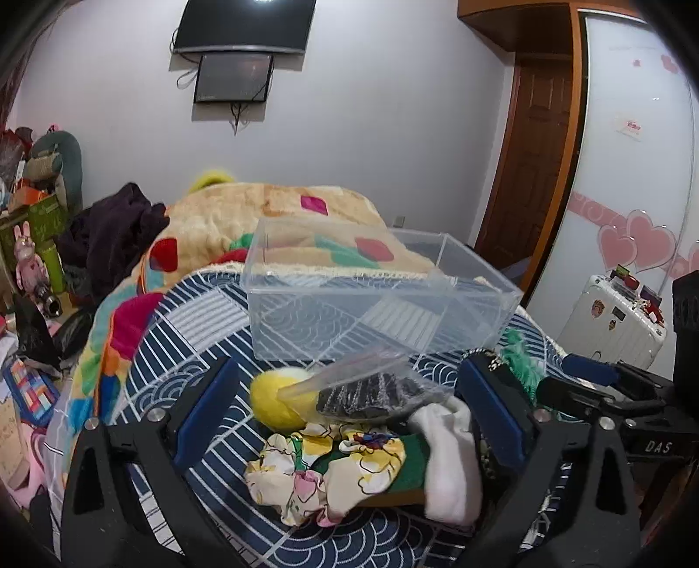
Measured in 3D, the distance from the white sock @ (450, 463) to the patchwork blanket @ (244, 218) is 687 millimeters.
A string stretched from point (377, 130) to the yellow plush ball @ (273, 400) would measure 1712 millimeters.
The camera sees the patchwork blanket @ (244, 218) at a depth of 649 millimeters.
